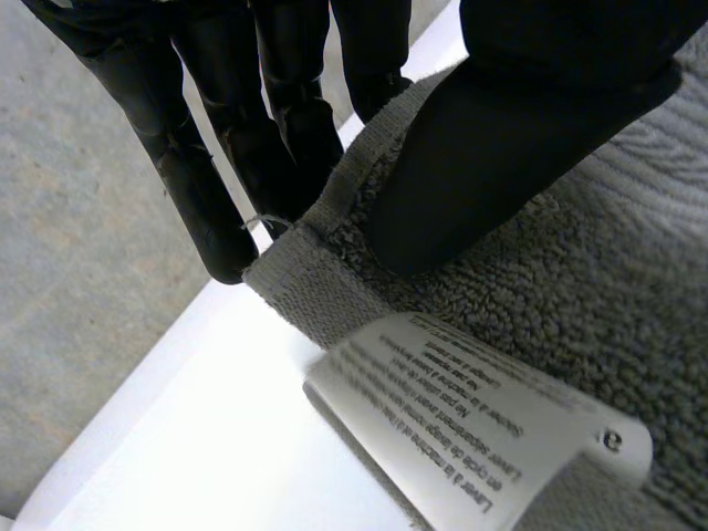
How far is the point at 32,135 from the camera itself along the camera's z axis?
42.1cm

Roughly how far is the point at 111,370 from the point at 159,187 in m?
0.209

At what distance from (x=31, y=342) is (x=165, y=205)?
194 millimetres

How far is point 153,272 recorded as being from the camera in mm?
484

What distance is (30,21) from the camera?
410 millimetres

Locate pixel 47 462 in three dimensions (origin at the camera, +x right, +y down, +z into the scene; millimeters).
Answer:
(-329, 207, 460)

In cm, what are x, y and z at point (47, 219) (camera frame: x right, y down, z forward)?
(-31.1, -5.0, 43.4)

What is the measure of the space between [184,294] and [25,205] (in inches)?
6.90

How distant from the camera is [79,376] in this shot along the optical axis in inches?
18.29

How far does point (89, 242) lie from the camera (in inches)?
17.84

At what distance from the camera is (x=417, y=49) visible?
1.769ft

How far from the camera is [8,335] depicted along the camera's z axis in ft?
1.421

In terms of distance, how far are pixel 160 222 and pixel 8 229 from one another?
0.138 meters

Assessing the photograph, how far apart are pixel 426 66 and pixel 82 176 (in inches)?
14.74

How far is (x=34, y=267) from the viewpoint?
435 millimetres

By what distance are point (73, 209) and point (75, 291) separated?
8.6cm

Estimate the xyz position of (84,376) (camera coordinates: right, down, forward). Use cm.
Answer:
(-29.3, 11.7, 46.7)

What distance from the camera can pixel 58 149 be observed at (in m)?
0.431
